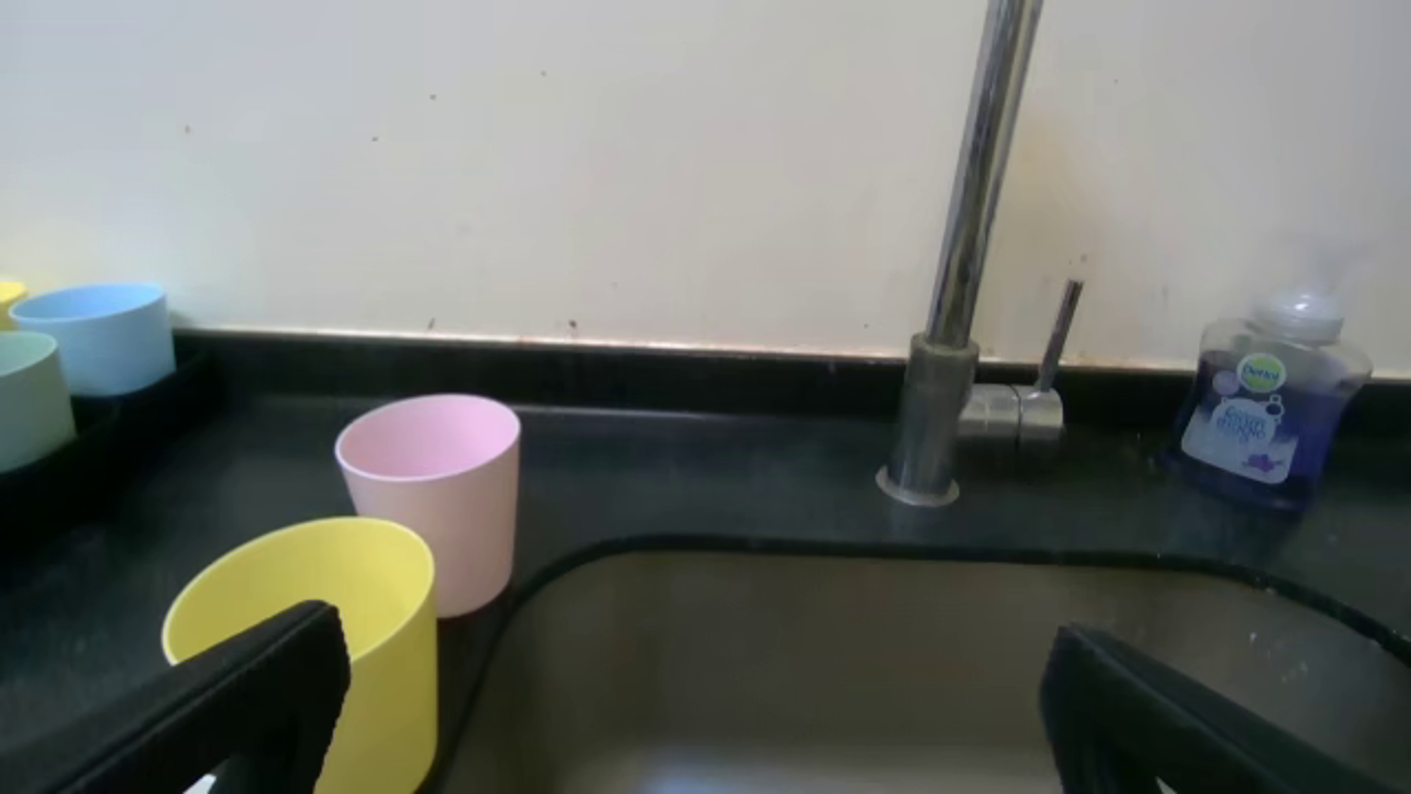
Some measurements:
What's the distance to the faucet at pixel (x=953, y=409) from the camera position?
0.394m
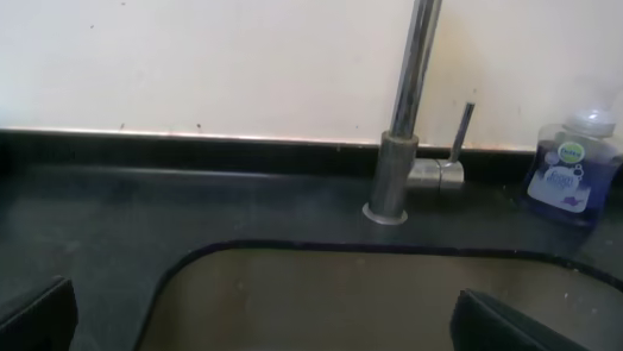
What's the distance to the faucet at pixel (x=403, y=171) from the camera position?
0.393m
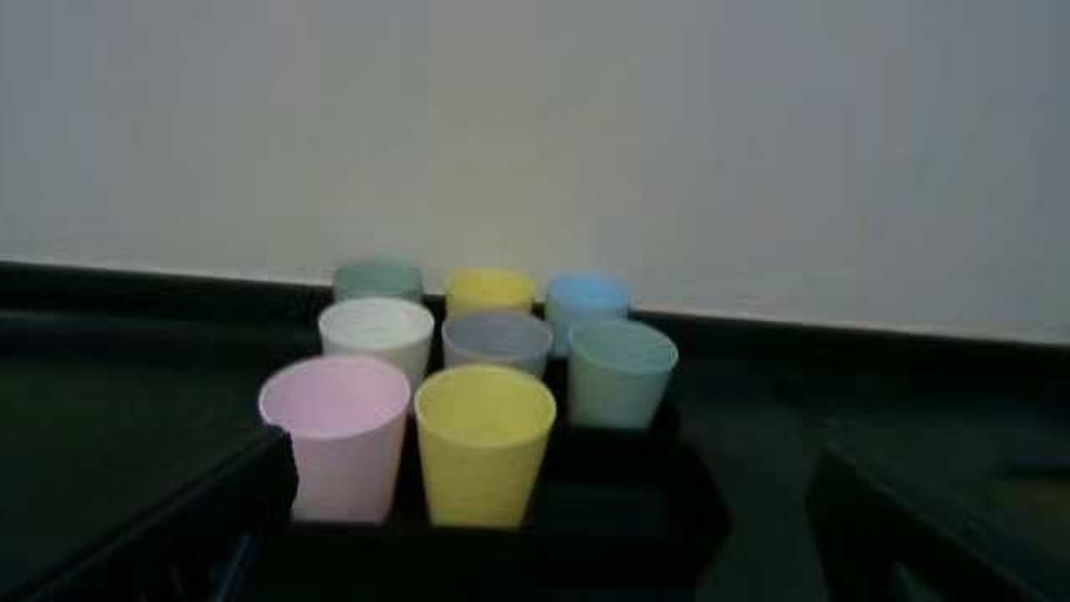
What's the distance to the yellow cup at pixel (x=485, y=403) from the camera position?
0.319m
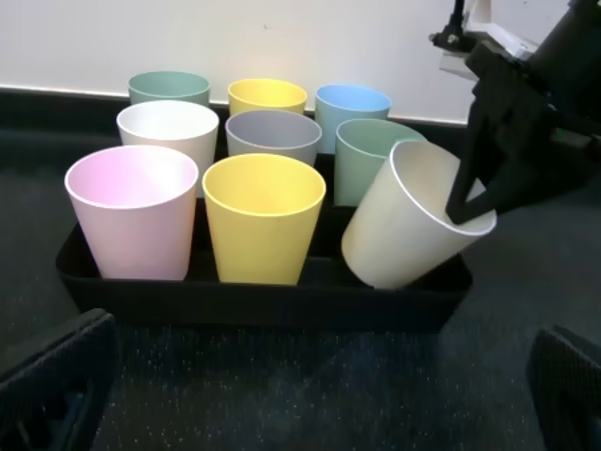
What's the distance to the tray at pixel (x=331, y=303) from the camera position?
0.272m
